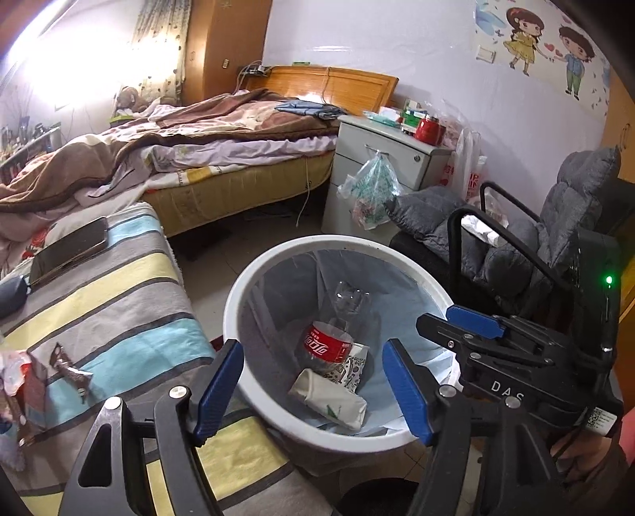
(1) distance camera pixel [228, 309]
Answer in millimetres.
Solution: The camera is 200 mm from pixel [228, 309].
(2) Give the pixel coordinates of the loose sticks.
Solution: I can't tell, because I don't see any loose sticks.
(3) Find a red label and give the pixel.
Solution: [329, 341]
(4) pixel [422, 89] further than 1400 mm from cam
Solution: no
